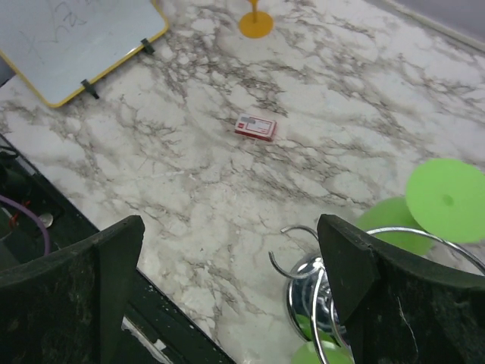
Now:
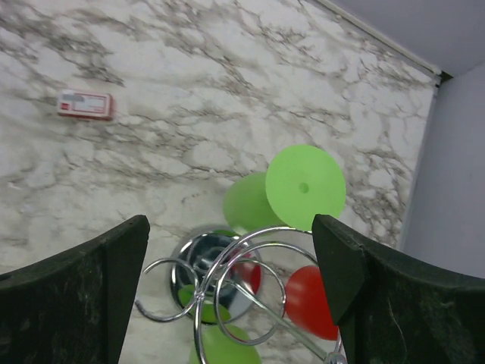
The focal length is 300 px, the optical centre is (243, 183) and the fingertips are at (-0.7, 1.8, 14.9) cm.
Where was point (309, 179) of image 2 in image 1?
[453, 192]
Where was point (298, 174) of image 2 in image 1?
[442, 186]
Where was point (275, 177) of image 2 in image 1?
[417, 189]
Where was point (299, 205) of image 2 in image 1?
[444, 218]
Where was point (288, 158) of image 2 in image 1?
[433, 170]
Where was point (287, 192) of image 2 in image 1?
[430, 203]
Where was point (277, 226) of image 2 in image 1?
[417, 230]
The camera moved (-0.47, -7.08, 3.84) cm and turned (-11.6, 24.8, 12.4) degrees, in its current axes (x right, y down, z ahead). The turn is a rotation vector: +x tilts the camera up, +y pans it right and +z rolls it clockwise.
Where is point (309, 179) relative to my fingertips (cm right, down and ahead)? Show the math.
Match in image 1: (453, 192)
Lens distortion: small
With the camera's turn undone = (453, 192) rotated by (11.6, -24.8, -12.4) degrees = (292, 108)
Disparity in y = 108 − 179 = -71 px
Pixels from centre = 108 − 183 = -75 px
Depth = (focal length × move down − pixels from centre × move ahead) / disparity = (300 × (-7.08) − (-75) × 3.84) / (-71) = (-2124 − (-288)) / (-71) = -1836 / (-71) = 25.9 cm
Right of the camera = (x − centre x) × depth / focal length = (309 − 243) × 25.9 / 300 = 5.7 cm
Down from the camera = (y − centre y) × depth / focal length = (179 − 183) × 25.9 / 300 = -0.3 cm
From the fingertips = (right, down, depth) − fingertips = (5.7, -0.3, 25.9) − (-0.7, 1.8, 14.9) = (6.4, -2.1, 11.0) cm
Is that point where the fingertips would close? no
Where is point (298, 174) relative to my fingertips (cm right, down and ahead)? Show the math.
Match in image 1: (442, 186)
Lens distortion: small
With the camera's turn undone = (442, 186) rotated by (11.6, -24.8, -12.4) degrees = (283, 104)
Disparity in y = 104 − 174 = -70 px
Pixels from centre = 104 − 183 = -79 px
Depth = (focal length × move down − pixels from centre × move ahead) / disparity = (300 × (-7.08) − (-79) × 3.84) / (-70) = (-2124 − (-303.36)) / (-70) = -1820.64 / (-70) = 26.0 cm
Right of the camera = (x − centre x) × depth / focal length = (298 − 243) × 26.0 / 300 = 4.8 cm
Down from the camera = (y − centre y) × depth / focal length = (174 − 183) × 26.0 / 300 = -0.8 cm
From the fingertips = (right, down, depth) − fingertips = (4.8, -0.8, 26.0) − (-0.7, 1.8, 14.9) = (5.5, -2.6, 11.1) cm
Is that point where the fingertips would close? no
